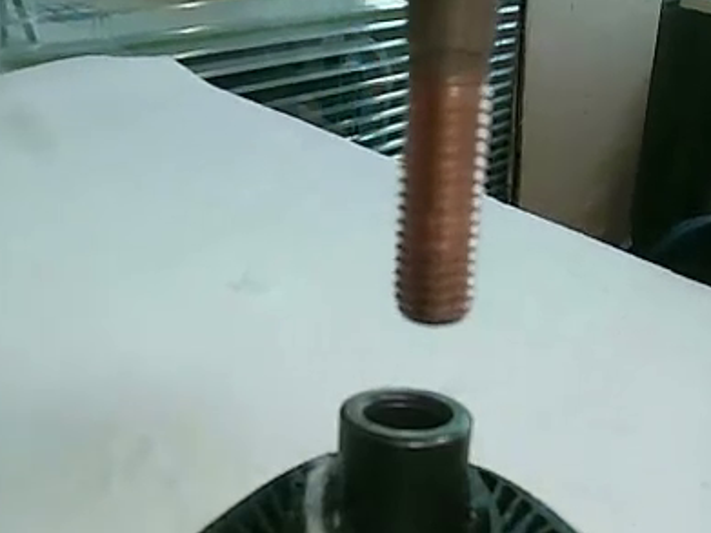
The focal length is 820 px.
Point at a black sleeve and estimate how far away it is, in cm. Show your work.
Pixel: (404, 453)
Opposite edges: (324, 519), (467, 530)
Apparent size = √((467 - 324)² + (530 - 519)²) = 143 px
Actual size ≈ 2.2 cm
Distance = focal length × actual size / apparent size = 820 × 2.2 / 143 = 12.6 cm
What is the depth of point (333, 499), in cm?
12.8
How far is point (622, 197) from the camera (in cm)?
169.9
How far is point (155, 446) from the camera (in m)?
0.31
